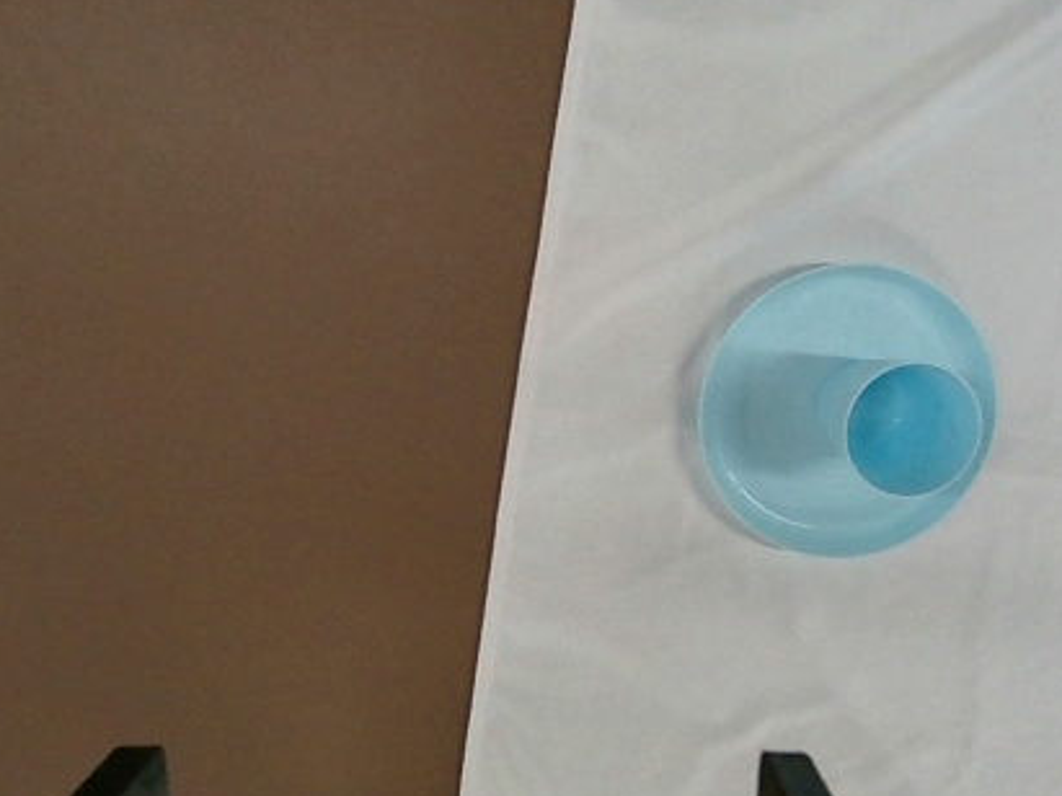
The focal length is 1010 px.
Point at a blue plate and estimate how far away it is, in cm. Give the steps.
Pixel: (841, 308)
Endpoints: (847, 267), (847, 554)
Apparent span = 554 - 267 = 287 px
Actual span ≈ 18.2 cm
Distance = focal length × actual span / apparent span = 1010 × 18.2 / 287 = 64.0 cm
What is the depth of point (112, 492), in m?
0.64
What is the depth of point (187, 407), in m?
0.63
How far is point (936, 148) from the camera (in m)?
0.60
